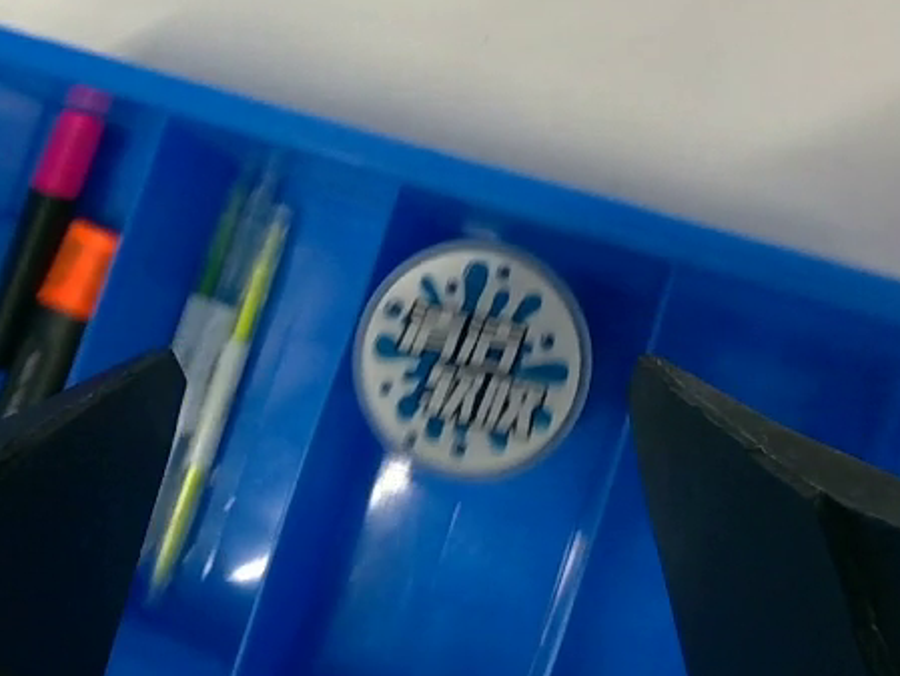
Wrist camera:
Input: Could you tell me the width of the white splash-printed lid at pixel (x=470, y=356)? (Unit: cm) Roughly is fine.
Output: That'd be about 6 centimeters.
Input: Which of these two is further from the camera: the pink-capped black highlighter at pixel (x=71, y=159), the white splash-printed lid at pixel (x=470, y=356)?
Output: It's the pink-capped black highlighter.
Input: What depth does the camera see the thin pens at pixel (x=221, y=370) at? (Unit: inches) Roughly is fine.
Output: I'd say 11 inches.
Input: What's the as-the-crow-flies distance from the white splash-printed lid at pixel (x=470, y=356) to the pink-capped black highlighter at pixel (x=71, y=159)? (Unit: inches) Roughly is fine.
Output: Best guess: 7 inches.
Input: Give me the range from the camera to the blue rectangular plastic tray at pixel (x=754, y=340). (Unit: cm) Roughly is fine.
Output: Estimated at 26 centimeters.
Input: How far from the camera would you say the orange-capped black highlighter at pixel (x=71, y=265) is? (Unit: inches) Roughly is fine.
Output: Close to 12 inches.
